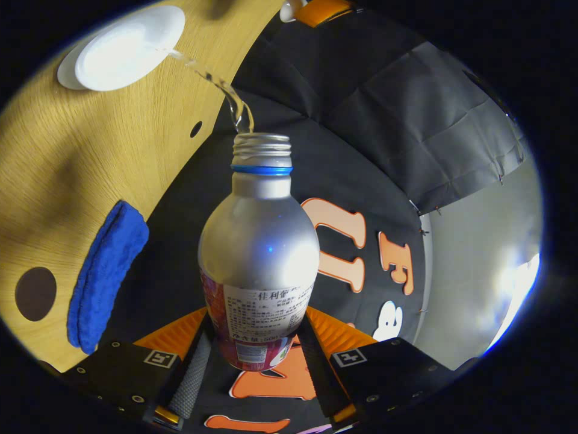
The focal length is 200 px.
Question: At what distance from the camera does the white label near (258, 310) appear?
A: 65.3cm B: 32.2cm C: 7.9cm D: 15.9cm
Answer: C

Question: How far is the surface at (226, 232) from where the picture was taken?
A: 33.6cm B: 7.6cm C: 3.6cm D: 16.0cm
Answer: B

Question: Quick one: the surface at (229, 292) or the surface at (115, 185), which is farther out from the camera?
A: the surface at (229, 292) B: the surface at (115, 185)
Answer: B

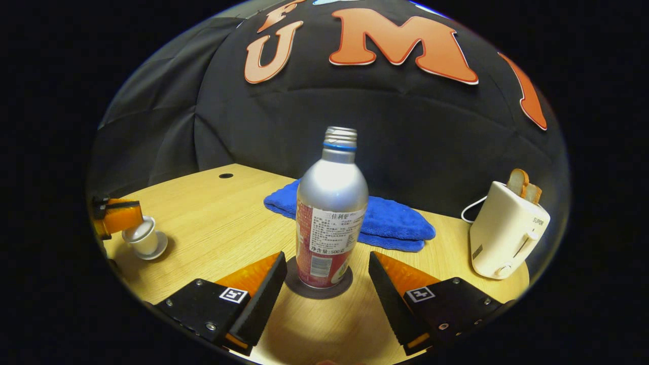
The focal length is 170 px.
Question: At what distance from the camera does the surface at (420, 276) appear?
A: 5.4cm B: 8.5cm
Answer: B

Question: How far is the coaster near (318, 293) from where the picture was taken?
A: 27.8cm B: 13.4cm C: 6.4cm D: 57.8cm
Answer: B

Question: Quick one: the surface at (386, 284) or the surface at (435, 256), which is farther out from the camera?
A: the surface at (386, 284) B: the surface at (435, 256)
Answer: B

